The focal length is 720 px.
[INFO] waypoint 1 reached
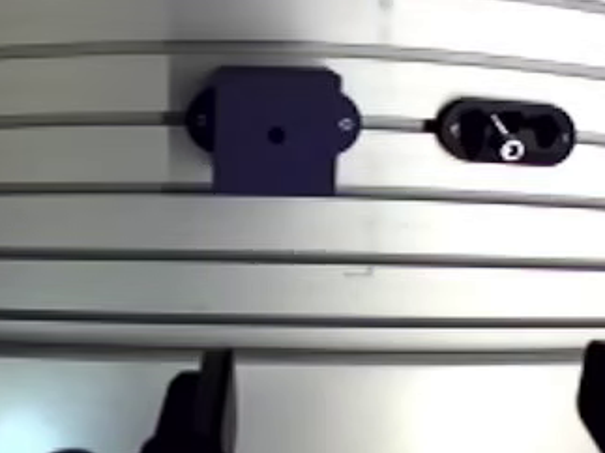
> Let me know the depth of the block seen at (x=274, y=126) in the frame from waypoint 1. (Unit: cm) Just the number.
42.5
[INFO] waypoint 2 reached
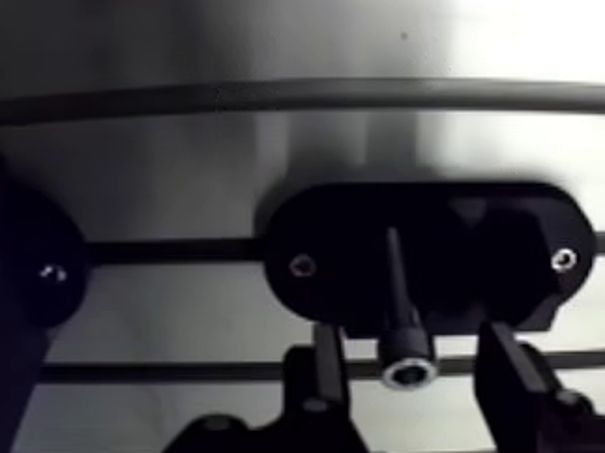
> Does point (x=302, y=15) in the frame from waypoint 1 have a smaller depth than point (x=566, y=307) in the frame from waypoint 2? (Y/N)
N
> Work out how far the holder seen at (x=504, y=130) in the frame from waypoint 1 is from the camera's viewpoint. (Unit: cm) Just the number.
47.2
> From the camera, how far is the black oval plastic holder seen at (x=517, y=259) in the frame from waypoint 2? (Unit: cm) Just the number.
20.2
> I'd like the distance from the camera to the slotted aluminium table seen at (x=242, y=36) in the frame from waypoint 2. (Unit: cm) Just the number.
19.0
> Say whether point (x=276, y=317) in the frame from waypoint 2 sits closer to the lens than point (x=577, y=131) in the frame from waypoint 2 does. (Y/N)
N
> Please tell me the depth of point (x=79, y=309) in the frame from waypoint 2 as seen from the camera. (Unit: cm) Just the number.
23.4
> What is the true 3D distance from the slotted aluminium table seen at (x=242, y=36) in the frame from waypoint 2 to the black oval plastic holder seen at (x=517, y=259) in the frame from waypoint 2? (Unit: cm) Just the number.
10.0
